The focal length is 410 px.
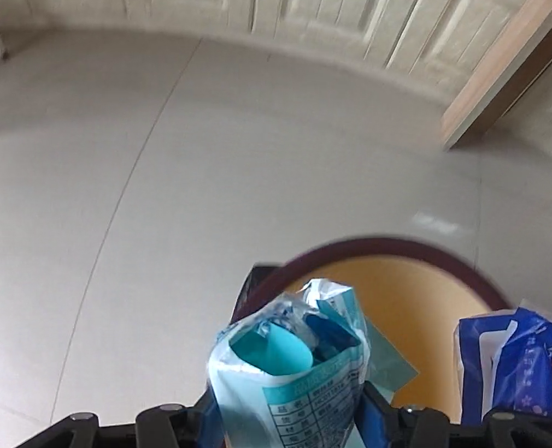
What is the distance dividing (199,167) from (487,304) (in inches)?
27.40

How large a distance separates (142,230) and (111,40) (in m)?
0.613

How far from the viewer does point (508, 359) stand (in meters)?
0.173

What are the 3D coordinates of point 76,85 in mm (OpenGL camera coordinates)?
(-514, 379, -934)

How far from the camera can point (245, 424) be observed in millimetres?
110

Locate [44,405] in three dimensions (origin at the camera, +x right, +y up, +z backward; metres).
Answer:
(-0.454, -0.327, -0.637)

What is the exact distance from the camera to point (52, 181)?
0.822m

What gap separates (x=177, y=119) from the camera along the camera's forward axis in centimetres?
90.8

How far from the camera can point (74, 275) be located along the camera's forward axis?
745 millimetres

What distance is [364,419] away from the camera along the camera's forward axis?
117mm

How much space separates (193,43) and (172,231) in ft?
1.803

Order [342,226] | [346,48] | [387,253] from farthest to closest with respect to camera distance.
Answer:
[346,48], [342,226], [387,253]

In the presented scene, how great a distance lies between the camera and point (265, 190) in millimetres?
854

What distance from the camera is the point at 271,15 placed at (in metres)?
0.907

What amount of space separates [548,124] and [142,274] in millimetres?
1076

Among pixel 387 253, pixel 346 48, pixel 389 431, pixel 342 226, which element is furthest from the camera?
pixel 346 48

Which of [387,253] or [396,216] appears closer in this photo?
[387,253]

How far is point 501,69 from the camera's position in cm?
69.3

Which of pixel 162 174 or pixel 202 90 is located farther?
pixel 202 90

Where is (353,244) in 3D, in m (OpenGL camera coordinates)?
(0.053, -0.014, -0.278)

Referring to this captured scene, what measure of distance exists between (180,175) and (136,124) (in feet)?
0.610

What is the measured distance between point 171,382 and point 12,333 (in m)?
0.358
